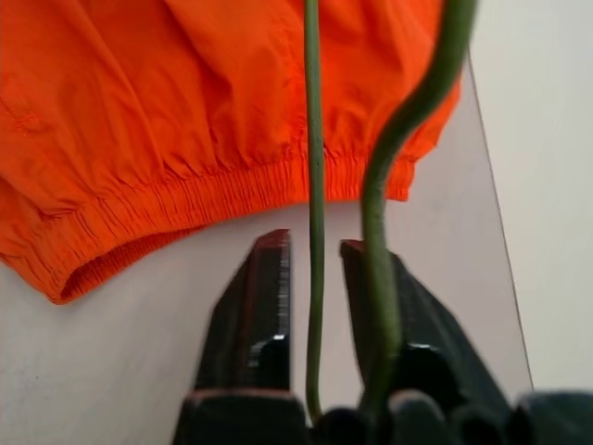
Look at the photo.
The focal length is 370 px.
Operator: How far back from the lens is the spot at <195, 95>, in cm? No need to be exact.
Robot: 17 cm.
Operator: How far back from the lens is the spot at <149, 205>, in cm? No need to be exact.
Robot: 16 cm.
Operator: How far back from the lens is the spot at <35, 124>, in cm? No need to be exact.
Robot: 14 cm.
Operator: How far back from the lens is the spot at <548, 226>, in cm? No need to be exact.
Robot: 38 cm.
